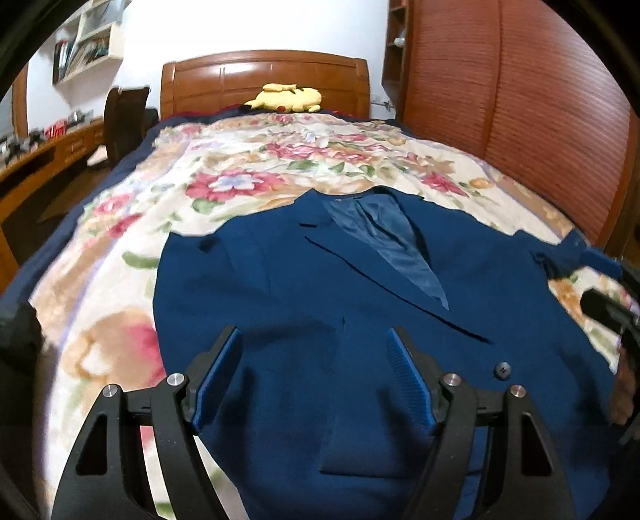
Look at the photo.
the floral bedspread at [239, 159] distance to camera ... 60 centimeters
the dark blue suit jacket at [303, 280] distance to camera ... 24 centimeters
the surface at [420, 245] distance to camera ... 30 centimeters
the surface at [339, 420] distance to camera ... 13 centimeters
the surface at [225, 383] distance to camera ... 8 centimeters
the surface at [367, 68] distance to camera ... 129 centimeters
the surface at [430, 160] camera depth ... 71 centimeters
